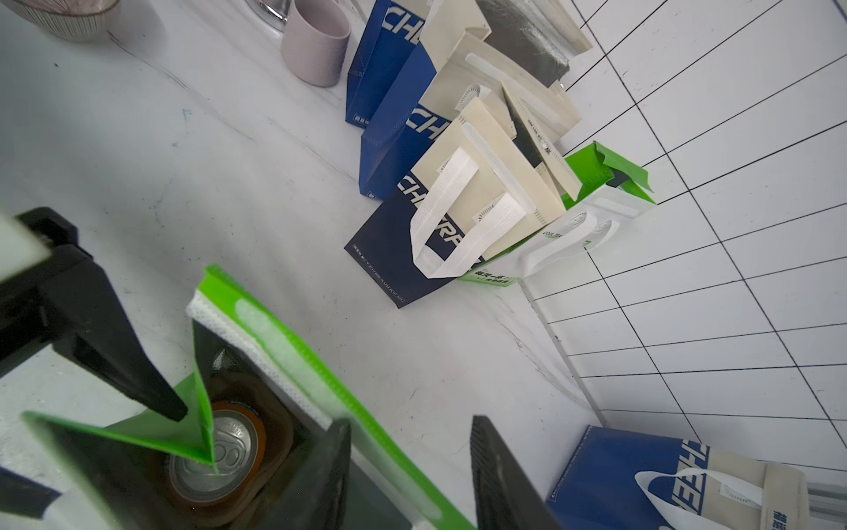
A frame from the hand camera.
**Left or right: where is the white handle strap at pixel x=542, y=256 relative to the jaws?**
right

**Left or right: where is the takeout bag at pixel x=454, y=69 relative to the jaws?**
right

**what depth is the takeout bag at pixel x=454, y=69 at
Report lengths in inches.**
12.5

**Up or down in the image to point at the takeout bag at pixel x=454, y=69?**
up

